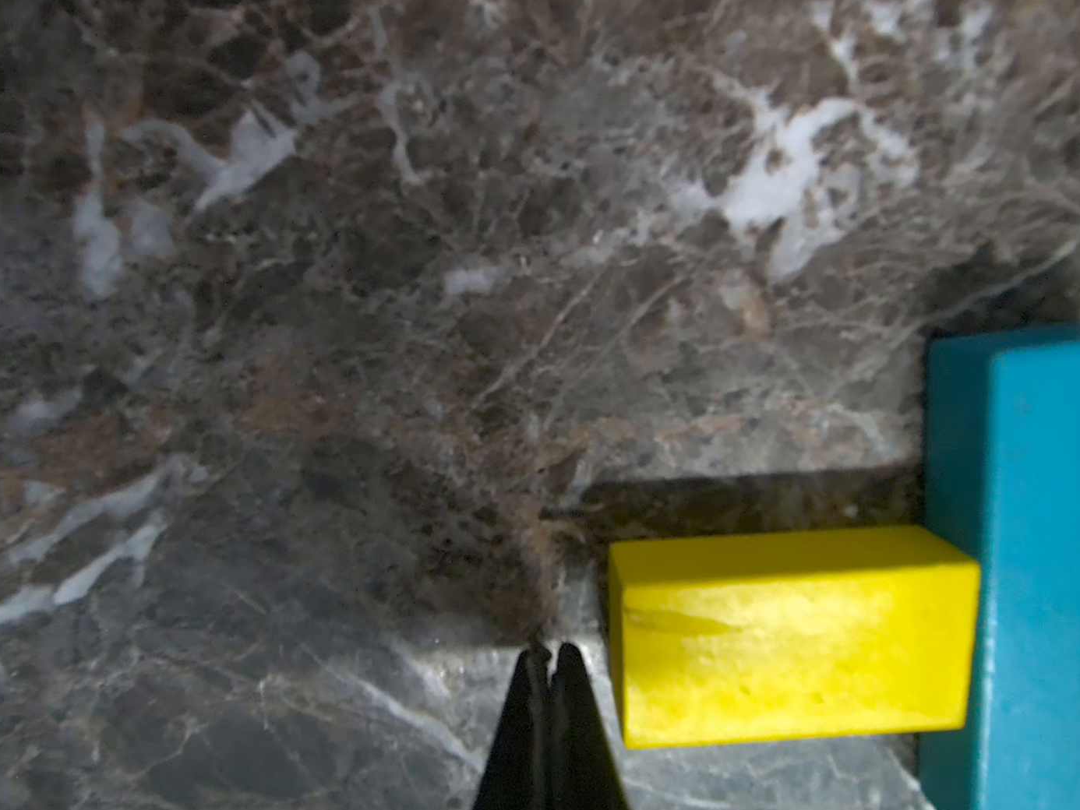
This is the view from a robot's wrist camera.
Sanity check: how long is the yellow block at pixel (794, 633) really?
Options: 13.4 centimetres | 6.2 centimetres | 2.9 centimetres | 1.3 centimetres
6.2 centimetres
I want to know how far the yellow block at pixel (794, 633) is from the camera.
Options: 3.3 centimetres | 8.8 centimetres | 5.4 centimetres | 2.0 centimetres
8.8 centimetres
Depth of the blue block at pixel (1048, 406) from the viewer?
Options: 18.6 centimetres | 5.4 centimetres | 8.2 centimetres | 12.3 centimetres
8.2 centimetres
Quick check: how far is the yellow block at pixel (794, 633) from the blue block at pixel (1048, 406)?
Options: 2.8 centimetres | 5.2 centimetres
5.2 centimetres
